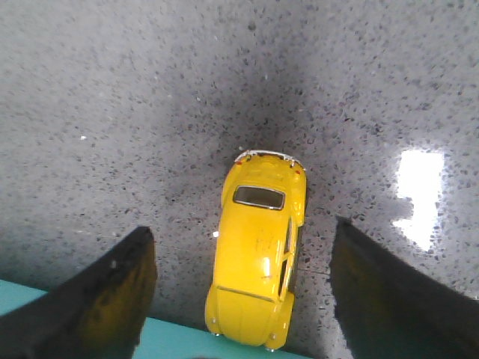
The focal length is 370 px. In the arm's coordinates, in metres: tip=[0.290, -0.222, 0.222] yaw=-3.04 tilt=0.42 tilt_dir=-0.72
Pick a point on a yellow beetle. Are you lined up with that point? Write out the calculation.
Yellow beetle: pixel (250, 301)
Spot straight below the gripper: (270, 232)
Gap right in the picture: about -0.007 m
Gap up in the picture: about -0.033 m
Picture right, in the arm's axes = (cos(yaw), sin(yaw)) = (cos(-3.04), sin(-3.04)) = (-0.995, -0.101)
Picture up, in the arm's axes = (-sin(yaw), cos(yaw)) = (0.101, -0.995)
Move = gap right * picture right + gap up * picture up = -0.007 * (-0.995, -0.101) + (-0.033) * (0.101, -0.995) = (0.004, 0.034) m
Target = tip + move = (0.290, -0.222) + (0.004, 0.034) = (0.294, -0.188) m
Length of the move = sqrt(0.004^2 + 0.034^2) = 0.034 m
Lined up (within 0.02 m)? 0.034 >= 0.02, so no
